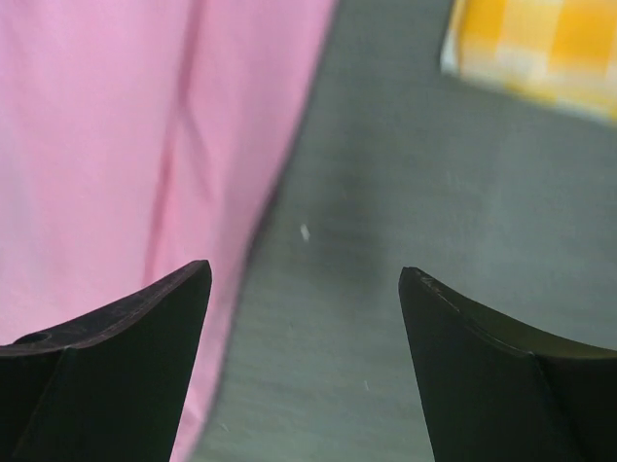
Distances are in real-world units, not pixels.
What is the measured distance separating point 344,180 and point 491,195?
0.078 metres

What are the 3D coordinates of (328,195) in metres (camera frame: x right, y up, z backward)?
(0.011, 0.019, -0.211)

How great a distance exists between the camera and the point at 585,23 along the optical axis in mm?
175

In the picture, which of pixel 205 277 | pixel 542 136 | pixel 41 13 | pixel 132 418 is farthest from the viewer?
pixel 41 13

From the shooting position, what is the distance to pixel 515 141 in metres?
0.194

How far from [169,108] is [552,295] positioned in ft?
0.758

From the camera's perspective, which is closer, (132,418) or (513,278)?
(132,418)

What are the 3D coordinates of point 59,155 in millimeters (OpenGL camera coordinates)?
(-145, 44, -221)

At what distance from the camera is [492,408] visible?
0.075 metres

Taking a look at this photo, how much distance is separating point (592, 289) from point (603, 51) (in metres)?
0.118

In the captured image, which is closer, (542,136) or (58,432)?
(58,432)

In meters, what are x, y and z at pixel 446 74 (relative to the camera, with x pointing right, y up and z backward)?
(0.070, 0.080, -0.193)

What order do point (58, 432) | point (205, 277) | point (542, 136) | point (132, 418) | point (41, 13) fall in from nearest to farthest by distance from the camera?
point (58, 432), point (132, 418), point (205, 277), point (542, 136), point (41, 13)

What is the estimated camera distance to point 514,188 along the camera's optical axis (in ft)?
0.647

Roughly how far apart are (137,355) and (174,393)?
0.032m

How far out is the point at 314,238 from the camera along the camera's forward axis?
0.706 feet

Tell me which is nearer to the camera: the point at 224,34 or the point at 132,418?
the point at 132,418

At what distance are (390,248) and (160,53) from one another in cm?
16.4

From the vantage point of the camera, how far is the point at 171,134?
21.0 cm

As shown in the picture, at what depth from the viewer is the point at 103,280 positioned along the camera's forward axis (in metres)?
0.230

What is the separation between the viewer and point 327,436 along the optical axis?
0.762 ft

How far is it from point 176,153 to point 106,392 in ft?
0.522

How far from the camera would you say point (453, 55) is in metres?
0.185
